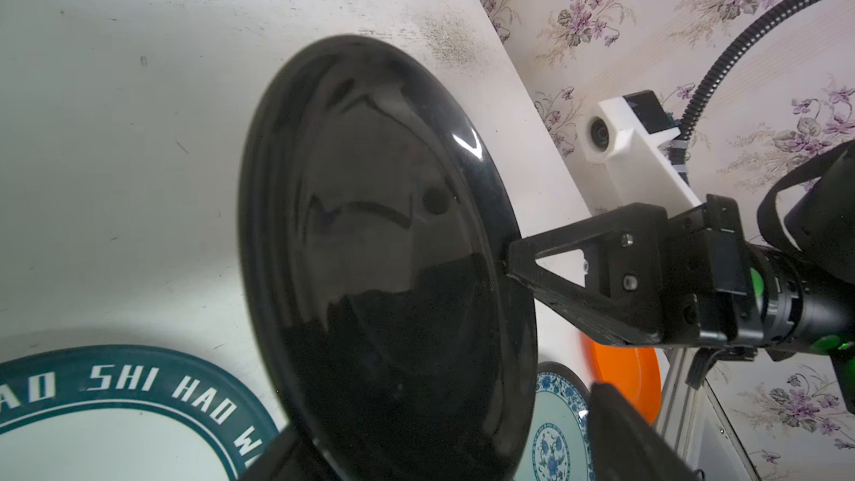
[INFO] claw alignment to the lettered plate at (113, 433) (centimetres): left: 16.7; down: 8.1
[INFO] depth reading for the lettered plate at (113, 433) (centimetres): 17.0
